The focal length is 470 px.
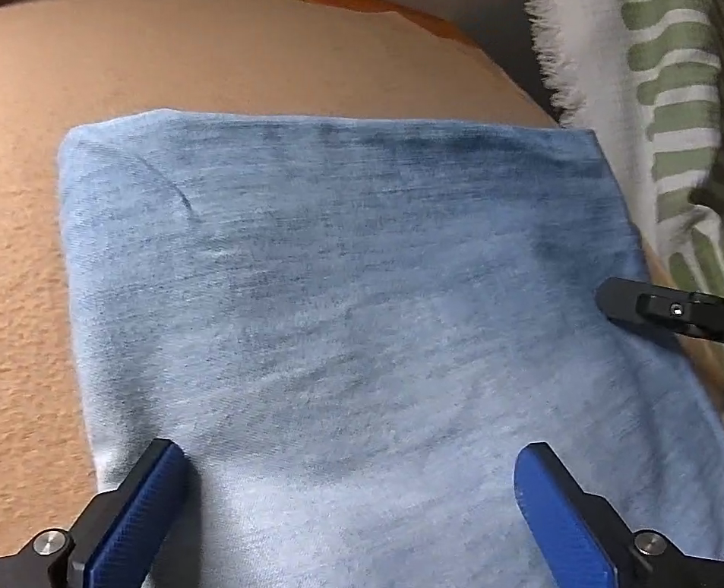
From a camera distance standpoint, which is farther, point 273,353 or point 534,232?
point 534,232

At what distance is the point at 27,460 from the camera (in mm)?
95

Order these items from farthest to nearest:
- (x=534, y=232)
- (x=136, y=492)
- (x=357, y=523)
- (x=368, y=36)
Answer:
1. (x=368, y=36)
2. (x=534, y=232)
3. (x=357, y=523)
4. (x=136, y=492)

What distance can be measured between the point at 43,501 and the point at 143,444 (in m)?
0.035

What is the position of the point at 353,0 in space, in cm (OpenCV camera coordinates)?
(-0.8, -30.1, 40.5)

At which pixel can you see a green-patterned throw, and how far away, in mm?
[657, 43], 379 mm

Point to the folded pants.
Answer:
(361, 393)

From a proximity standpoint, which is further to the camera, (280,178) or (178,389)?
(280,178)

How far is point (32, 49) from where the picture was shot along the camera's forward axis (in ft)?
0.599

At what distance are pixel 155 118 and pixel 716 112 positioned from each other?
1.677ft

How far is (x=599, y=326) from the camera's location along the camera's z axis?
0.607 ft

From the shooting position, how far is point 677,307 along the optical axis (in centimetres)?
17.9

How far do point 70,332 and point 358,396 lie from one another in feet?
0.297

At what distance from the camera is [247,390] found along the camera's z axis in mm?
119

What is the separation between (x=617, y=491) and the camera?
14.0 centimetres

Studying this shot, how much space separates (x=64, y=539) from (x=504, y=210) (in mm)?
187

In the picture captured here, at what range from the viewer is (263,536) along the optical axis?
101 millimetres

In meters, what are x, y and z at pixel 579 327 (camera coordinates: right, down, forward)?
(0.091, 0.013, 0.178)

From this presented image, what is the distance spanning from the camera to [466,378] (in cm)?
14.5
